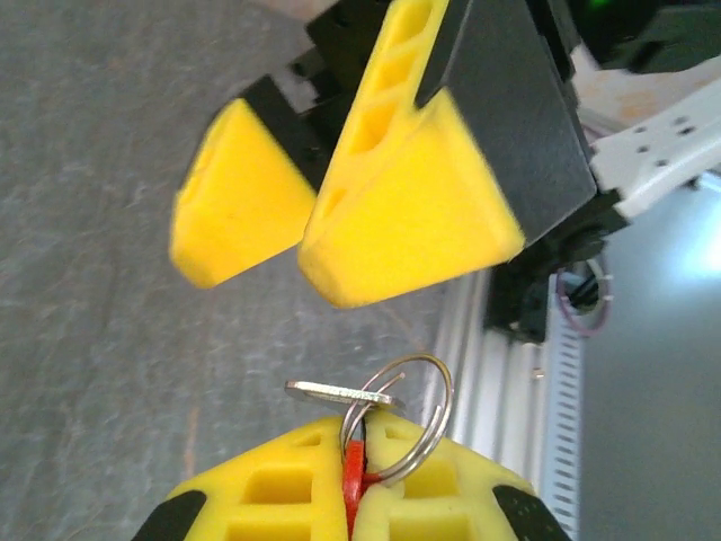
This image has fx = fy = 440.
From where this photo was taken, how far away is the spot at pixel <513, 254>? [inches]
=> 3.2 inches
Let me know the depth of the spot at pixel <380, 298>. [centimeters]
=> 8.4 centimeters
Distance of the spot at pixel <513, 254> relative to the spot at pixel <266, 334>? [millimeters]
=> 349 millimeters
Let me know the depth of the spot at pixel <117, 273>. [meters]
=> 0.399 meters
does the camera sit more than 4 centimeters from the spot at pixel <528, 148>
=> Yes
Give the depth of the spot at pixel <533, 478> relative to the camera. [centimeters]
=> 40.1 centimeters
